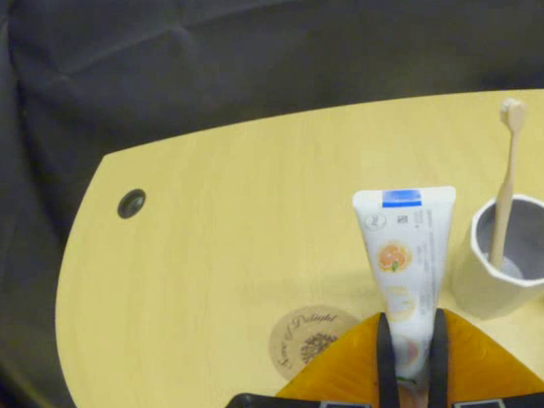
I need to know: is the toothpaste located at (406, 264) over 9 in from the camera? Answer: Nope.
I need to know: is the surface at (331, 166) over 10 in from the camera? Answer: Yep.
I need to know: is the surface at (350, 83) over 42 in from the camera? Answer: Nope.
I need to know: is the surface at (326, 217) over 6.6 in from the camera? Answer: Yep.
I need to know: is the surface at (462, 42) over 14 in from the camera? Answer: Yep.
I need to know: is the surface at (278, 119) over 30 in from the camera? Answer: Nope.
